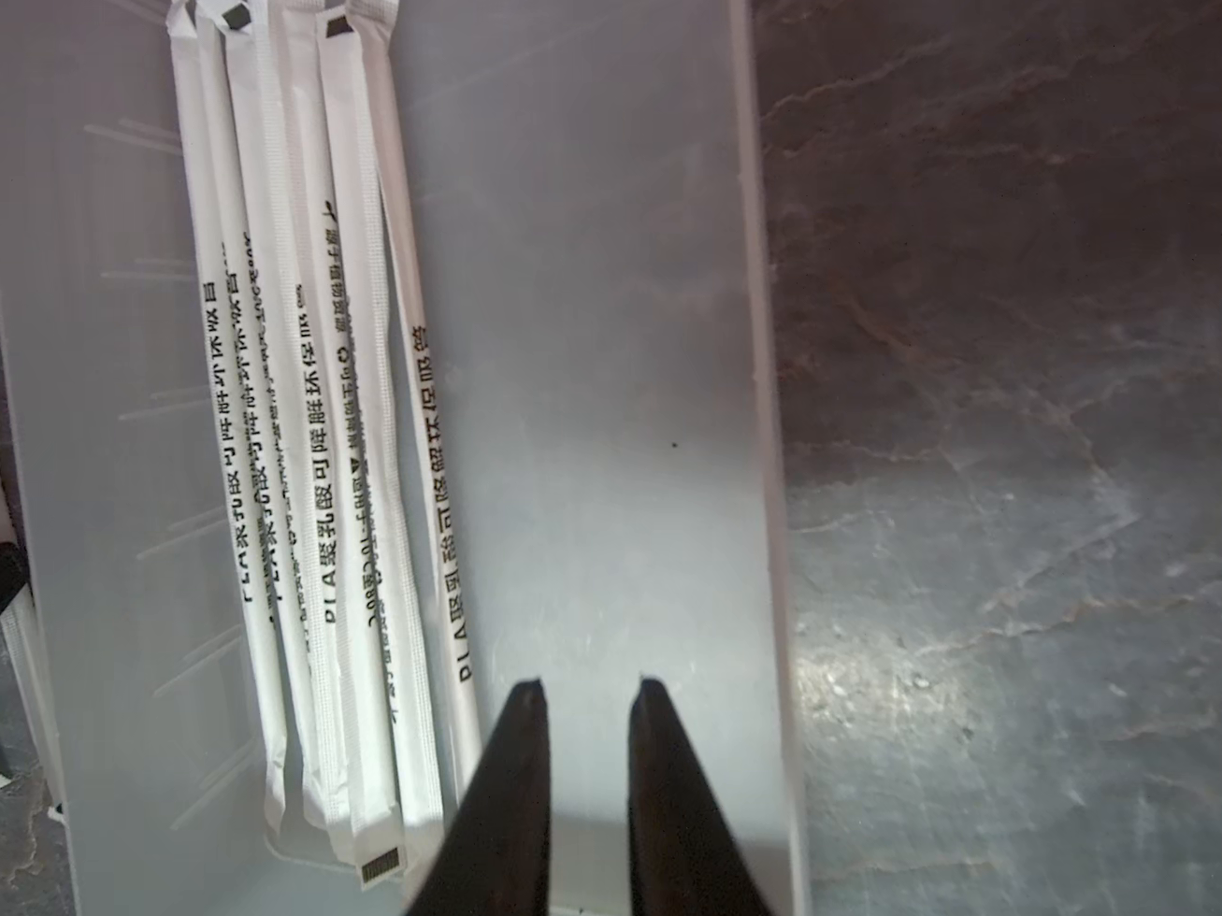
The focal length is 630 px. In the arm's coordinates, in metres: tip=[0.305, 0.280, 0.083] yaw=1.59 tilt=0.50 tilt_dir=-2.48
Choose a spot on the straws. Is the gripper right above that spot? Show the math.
Straws: at (315, 396)
Where the gripper would land: (670, 557)
Offset right in the image ≈ -0.099 m
Offset up in the image ≈ 0.037 m
Image right, in the arm's axes = (cos(yaw), sin(yaw)) = (cos(1.59), sin(1.59)) = (-0.019, 1.000)
Image up, in the arm's axes = (-sin(yaw), cos(yaw)) = (-1.000, -0.019)
Move = offset right × image right + offset up × image up = -0.099 × (-0.019, 1.000) + 0.037 × (-1.000, -0.019) = (-0.035, -0.100) m
Goal = tip + move = (0.305, 0.280) + (-0.035, -0.100) = (0.270, 0.180) m
Distance to move = √((-0.035)² + (-0.100)²) = 0.106 m
Lined up (within 0.02 m)? 0.106 ≥ 0.02, so no
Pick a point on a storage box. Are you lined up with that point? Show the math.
Storage box: at (617, 203)
Where the gripper would land: (670, 557)
Offset right in the image ≈ -0.014 m
Offset up in the image ≈ 0.084 m
Image right, in the arm's axes = (cos(yaw), sin(yaw)) = (cos(1.59), sin(1.59)) = (-0.019, 1.000)
Image up, in the arm's axes = (-sin(yaw), cos(yaw)) = (-1.000, -0.019)
Move = offset right × image right + offset up × image up = -0.014 × (-0.019, 1.000) + 0.084 × (-1.000, -0.019) = (-0.084, -0.016) m
Goal = tip + move = (0.305, 0.280) + (-0.084, -0.016) = (0.221, 0.264) m
Distance to move = √((-0.084)² + (-0.016)²) = 0.086 m
Lined up (within 0.02 m)? 0.086 ≥ 0.02, so no
